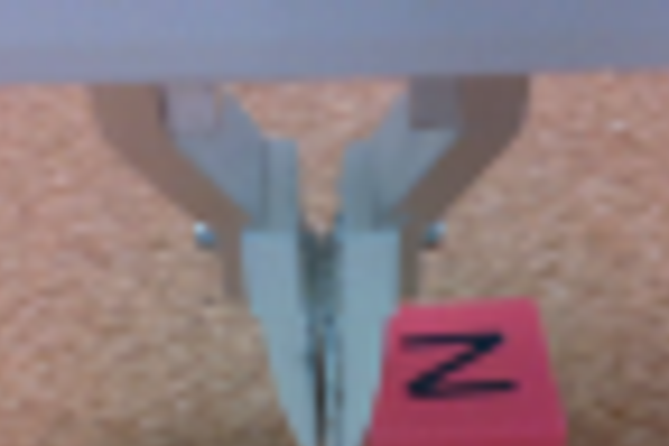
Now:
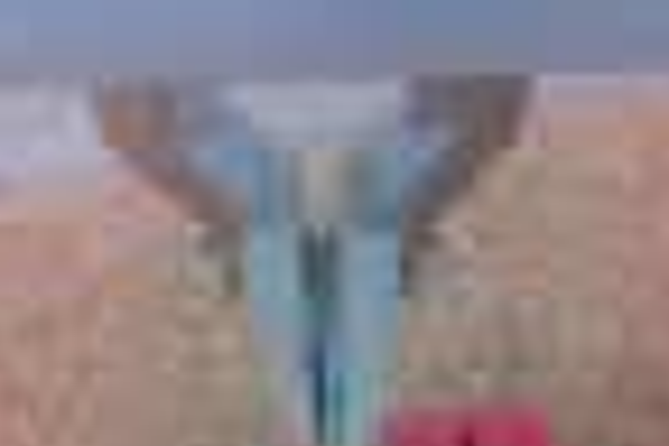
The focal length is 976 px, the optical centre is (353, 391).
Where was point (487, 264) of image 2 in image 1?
out of view
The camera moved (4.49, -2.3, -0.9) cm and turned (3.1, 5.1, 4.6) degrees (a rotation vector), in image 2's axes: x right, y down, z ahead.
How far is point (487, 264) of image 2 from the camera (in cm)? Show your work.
Same point in image 1: out of view, so can't triangulate
Depth by eye ~ 29.1 cm
